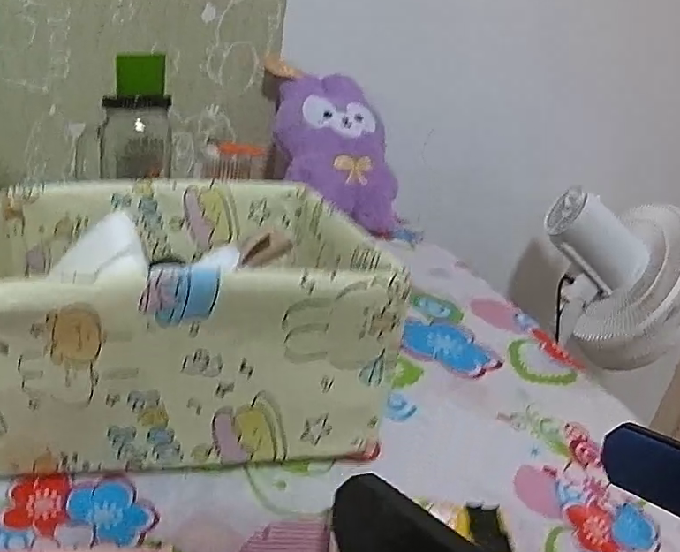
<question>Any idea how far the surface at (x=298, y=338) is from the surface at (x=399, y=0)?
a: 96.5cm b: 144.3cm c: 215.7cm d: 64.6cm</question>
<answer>d</answer>
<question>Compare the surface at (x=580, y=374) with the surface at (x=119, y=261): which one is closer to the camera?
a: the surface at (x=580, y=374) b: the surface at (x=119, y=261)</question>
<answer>b</answer>
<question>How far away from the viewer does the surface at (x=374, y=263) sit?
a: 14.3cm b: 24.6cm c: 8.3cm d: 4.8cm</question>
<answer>b</answer>
